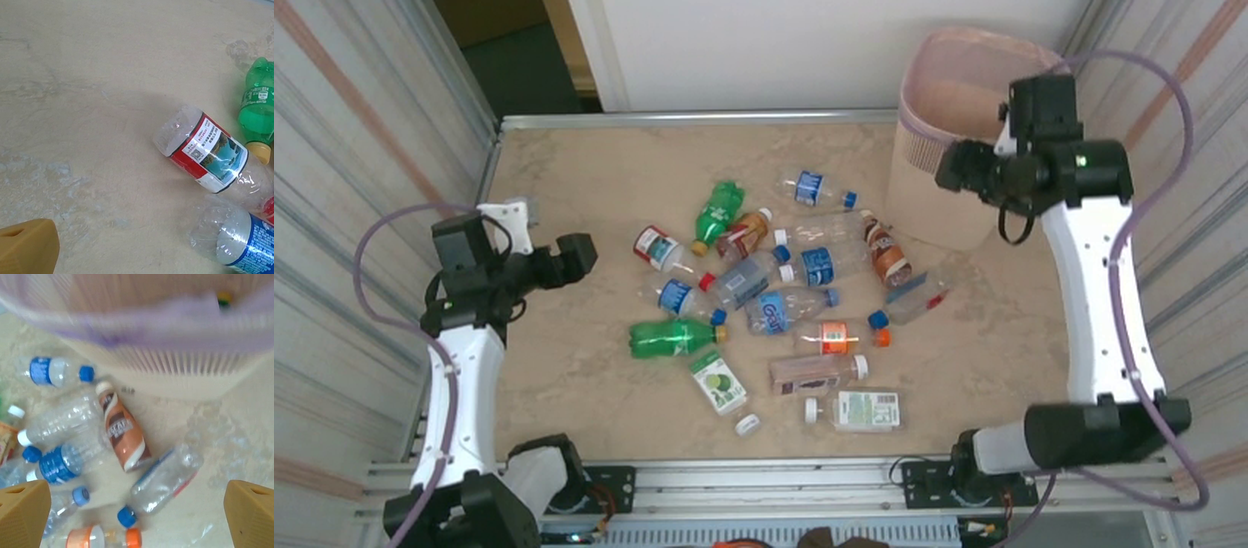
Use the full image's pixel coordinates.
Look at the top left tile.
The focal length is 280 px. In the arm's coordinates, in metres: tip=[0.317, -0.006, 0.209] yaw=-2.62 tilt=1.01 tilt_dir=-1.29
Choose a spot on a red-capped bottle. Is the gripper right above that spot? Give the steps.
Red-capped bottle: at (215, 154)
Going straight down, the gripper lands at: (102, 260)
Offset right in the image: about 0.088 m
Offset up in the image: about 0.095 m
Image right, in the arm's axes = (cos(yaw), sin(yaw)) = (cos(-2.62), sin(-2.62)) = (-0.867, -0.498)
Image up, in the arm's axes = (-sin(yaw), cos(yaw)) = (0.498, -0.867)
Move = offset right * image right + offset up * image up = 0.088 * (-0.867, -0.498) + 0.095 * (0.498, -0.867) = (-0.029, -0.126) m
Goal = tip + move = (0.317, -0.006) + (-0.029, -0.126) = (0.288, -0.132) m
Distance to move = sqrt((-0.029)^2 + (-0.126)^2) = 0.129 m
Lined up (within 0.02 m)? 0.129 >= 0.02, so no
